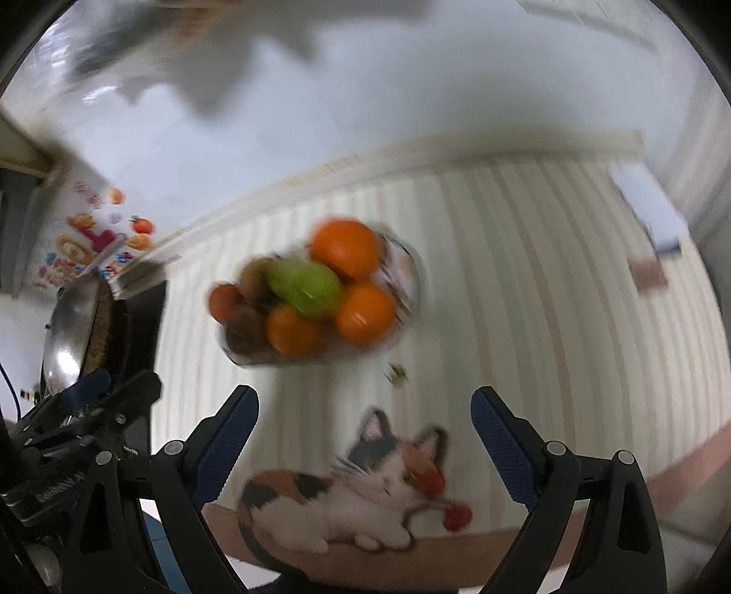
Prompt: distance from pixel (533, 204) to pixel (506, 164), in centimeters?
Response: Around 8.6 centimeters.

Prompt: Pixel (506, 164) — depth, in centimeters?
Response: Around 34.7 centimeters.

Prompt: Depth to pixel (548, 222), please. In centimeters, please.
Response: Around 29.7 centimeters.

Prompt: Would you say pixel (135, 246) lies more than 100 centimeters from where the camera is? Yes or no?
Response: No.

